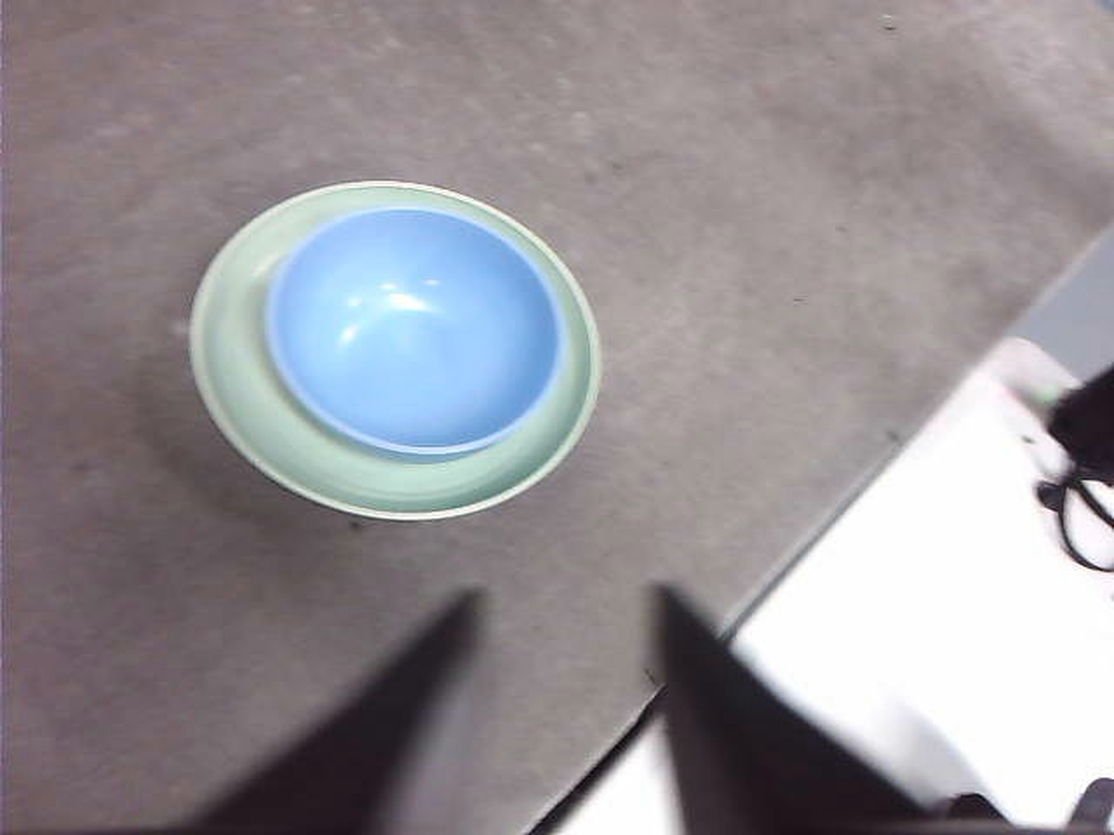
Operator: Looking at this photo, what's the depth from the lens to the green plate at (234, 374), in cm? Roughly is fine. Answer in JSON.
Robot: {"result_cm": 38}
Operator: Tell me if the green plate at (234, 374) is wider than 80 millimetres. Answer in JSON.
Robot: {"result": true}
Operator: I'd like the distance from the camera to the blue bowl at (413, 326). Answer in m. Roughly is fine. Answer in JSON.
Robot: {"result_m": 0.42}
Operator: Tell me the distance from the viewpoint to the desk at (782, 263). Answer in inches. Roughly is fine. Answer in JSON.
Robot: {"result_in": 21}
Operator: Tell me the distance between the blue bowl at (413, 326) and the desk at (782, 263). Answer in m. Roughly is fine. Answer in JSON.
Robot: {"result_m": 0.25}
